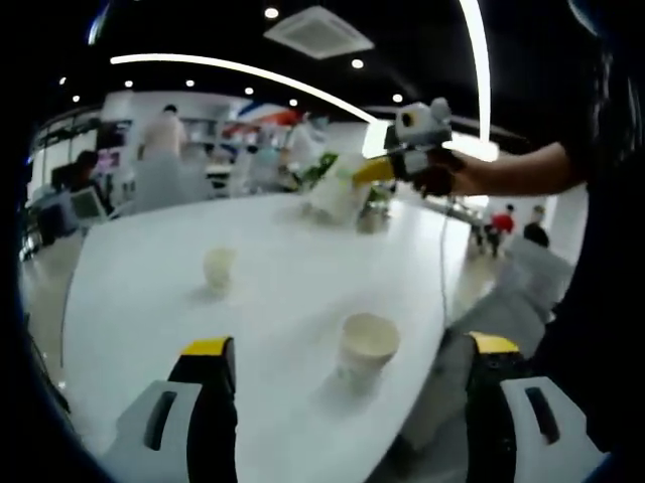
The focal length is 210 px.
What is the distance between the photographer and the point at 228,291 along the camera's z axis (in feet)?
1.29

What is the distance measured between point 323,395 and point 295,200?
1.19 metres

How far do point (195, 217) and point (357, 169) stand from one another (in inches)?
32.00

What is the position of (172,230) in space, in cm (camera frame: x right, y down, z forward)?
(-62.2, -6.0, 59.0)

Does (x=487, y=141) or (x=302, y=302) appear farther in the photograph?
(x=487, y=141)

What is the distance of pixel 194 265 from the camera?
0.45 meters

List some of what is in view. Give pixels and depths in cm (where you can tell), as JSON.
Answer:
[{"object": "white table", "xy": [151, 302]}, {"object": "grey chair", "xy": [524, 292]}, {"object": "smaller-looking cup", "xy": [219, 267], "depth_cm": 35.2}, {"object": "green plant", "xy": [320, 166], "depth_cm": 85.8}]

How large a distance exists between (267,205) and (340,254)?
60.3 cm

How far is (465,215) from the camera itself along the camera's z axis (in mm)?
2787

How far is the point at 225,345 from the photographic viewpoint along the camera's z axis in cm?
8.7

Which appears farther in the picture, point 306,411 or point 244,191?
point 244,191

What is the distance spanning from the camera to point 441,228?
52.68 inches

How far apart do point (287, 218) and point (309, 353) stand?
2.312 ft

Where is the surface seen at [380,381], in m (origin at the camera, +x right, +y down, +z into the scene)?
(0.055, 0.206, 0.280)

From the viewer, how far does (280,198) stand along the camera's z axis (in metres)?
1.28

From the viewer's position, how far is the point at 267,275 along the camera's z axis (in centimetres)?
49.3

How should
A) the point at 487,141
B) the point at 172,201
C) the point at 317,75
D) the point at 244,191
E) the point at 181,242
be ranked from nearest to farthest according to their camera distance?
the point at 181,242, the point at 172,201, the point at 244,191, the point at 317,75, the point at 487,141

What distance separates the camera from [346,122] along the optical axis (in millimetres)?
5659
